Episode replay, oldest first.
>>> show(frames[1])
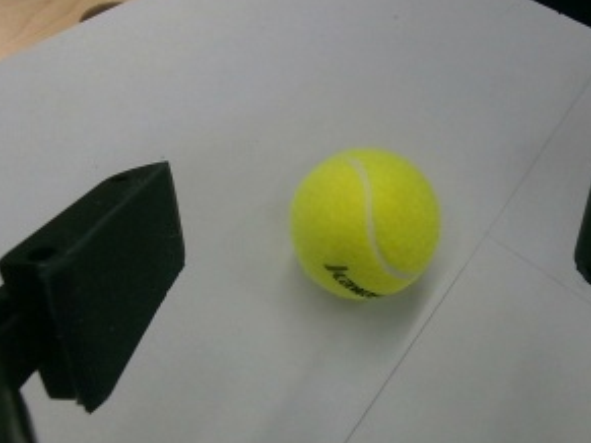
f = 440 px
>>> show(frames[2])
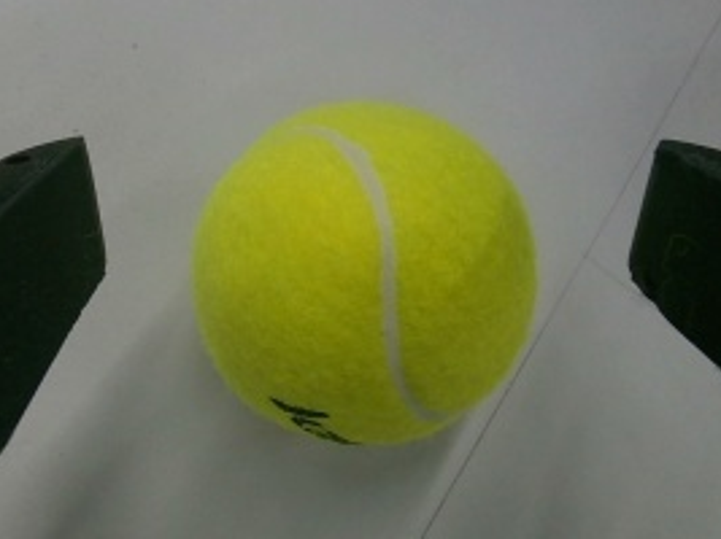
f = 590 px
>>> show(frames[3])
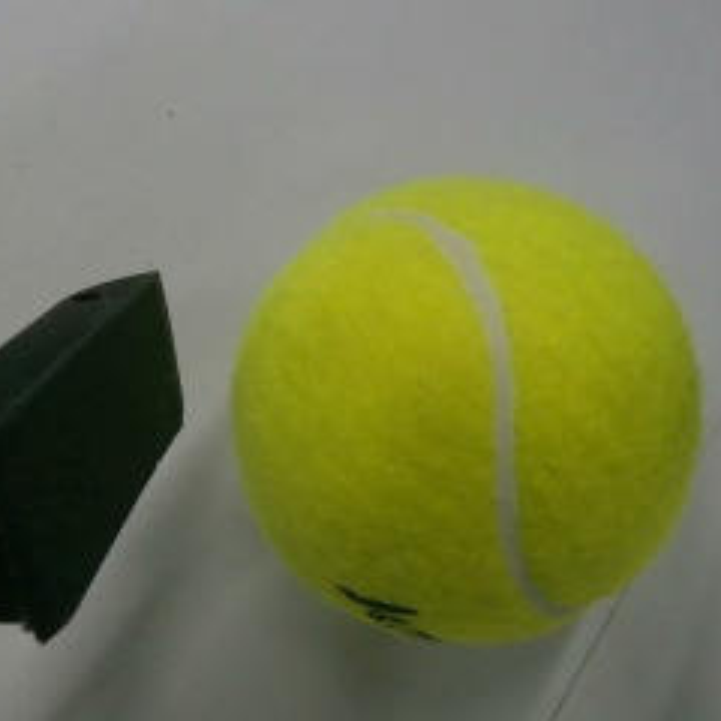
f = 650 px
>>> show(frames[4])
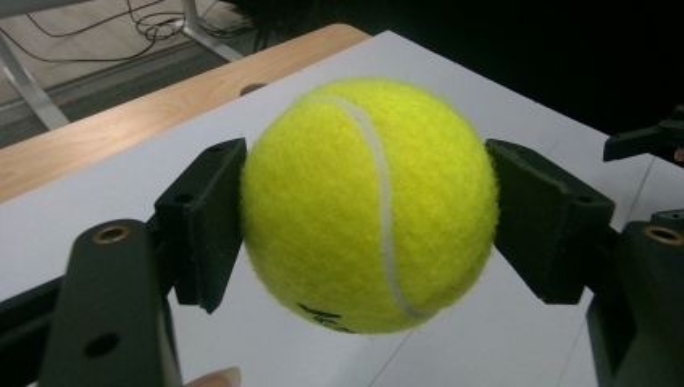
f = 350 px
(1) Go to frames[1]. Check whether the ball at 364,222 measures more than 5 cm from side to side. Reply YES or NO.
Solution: YES
